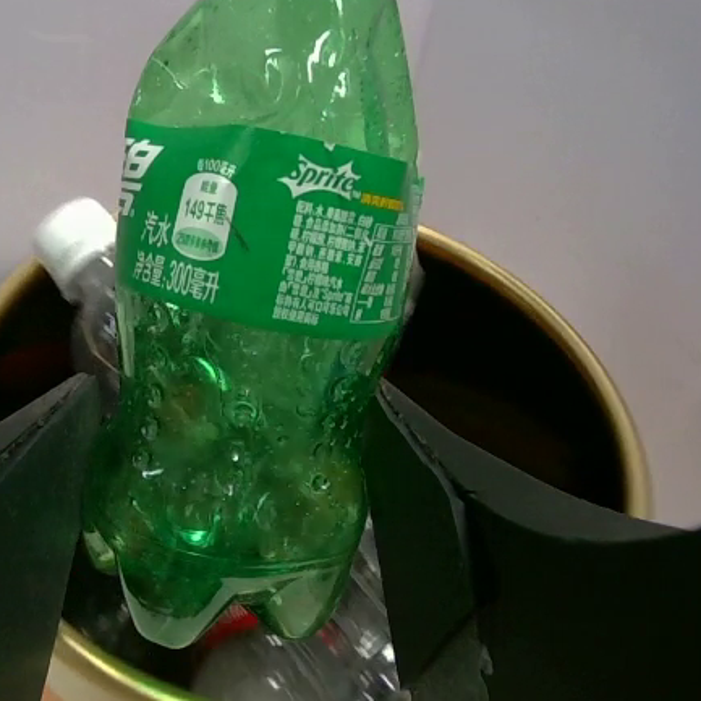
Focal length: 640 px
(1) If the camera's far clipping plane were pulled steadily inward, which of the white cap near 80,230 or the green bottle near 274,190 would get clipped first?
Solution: the white cap
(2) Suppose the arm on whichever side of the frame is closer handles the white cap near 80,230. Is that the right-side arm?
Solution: no
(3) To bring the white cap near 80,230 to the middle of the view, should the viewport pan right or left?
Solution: left
